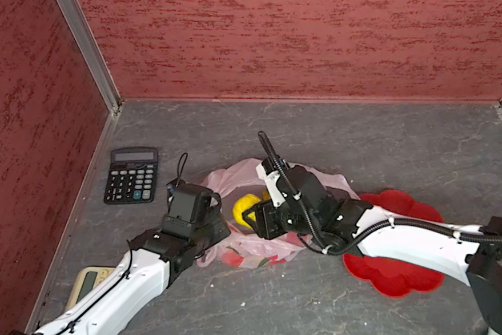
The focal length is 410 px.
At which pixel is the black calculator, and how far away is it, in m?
(132, 176), 1.037 m
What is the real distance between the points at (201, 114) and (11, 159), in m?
0.50
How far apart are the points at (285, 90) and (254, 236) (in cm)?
52.7
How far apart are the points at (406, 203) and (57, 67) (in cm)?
89.3
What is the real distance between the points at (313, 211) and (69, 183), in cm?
71.1
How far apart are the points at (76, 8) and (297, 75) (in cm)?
58.8
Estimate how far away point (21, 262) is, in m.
0.85
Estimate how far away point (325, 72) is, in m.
1.19
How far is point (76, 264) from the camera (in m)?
0.92
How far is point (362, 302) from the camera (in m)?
0.87
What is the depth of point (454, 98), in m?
1.27
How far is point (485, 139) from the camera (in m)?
1.16
